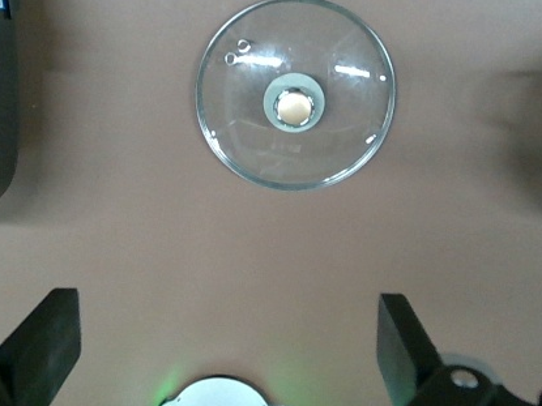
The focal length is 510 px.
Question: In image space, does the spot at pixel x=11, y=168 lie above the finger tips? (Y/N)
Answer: Y

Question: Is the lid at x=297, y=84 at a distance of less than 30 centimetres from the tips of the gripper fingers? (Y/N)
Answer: N

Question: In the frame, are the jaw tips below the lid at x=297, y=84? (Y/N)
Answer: Y

